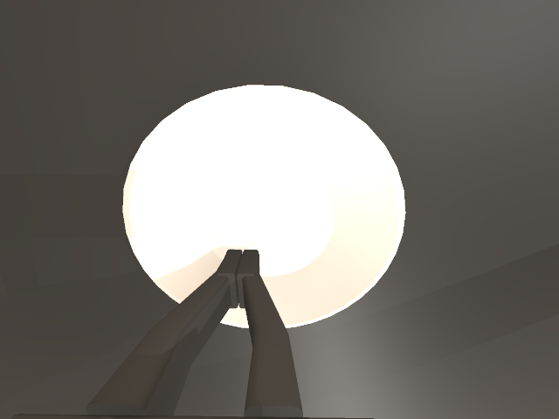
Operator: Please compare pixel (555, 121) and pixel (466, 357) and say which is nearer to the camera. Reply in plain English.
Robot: Of pixel (555, 121) and pixel (466, 357), nearest the camera position is pixel (555, 121).
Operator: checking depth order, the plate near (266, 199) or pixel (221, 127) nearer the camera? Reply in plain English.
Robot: Between the plate near (266, 199) and pixel (221, 127), the one more in the foreground is pixel (221, 127).
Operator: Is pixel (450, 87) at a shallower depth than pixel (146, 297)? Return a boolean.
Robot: True
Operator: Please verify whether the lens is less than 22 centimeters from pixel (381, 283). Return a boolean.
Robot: True
